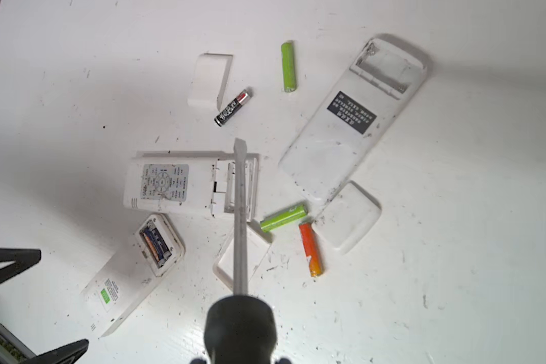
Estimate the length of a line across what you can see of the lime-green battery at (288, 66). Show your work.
Real size ≈ 4.6 cm
Edge pixels: (287, 42), (290, 91)
Apparent size = √((290 − 287)² + (91 − 42)²) = 49 px
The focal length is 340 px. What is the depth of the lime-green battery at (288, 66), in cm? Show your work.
Distance = focal length × real size ÷ apparent size = 340 × 4.6 ÷ 49 = 31.9 cm
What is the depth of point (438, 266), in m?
0.251
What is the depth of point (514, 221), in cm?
23.4
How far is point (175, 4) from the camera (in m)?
0.407
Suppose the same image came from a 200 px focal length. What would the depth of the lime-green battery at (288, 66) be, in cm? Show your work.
Distance = focal length × real size ÷ apparent size = 200 × 4.6 ÷ 49 = 18.8 cm
